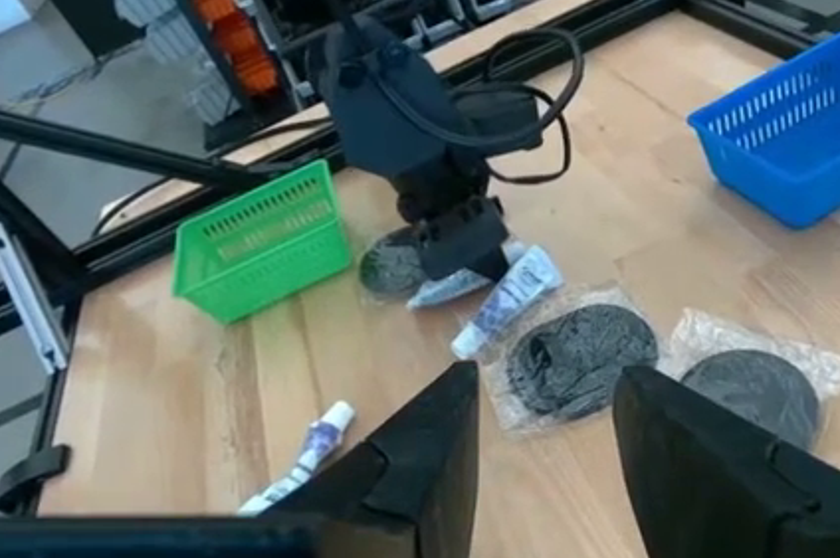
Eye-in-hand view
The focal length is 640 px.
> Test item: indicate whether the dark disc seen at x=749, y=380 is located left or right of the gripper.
right
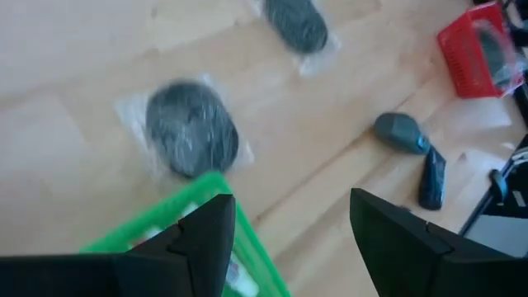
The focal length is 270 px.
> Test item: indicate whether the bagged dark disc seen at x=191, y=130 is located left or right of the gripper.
left
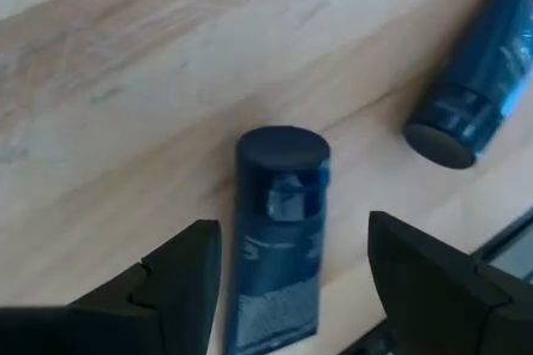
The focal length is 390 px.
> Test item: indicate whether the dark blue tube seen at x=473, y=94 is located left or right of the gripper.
right
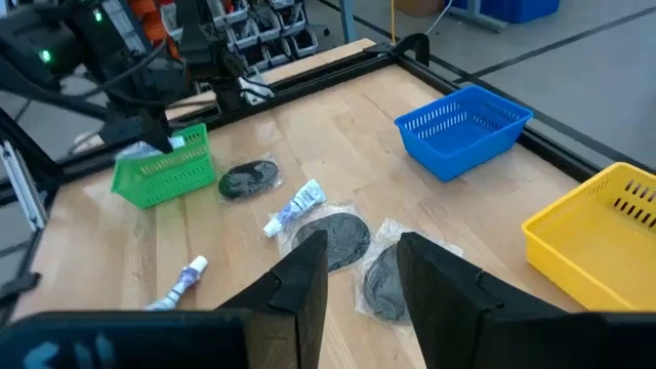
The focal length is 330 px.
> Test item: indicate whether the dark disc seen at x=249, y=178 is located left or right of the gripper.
left
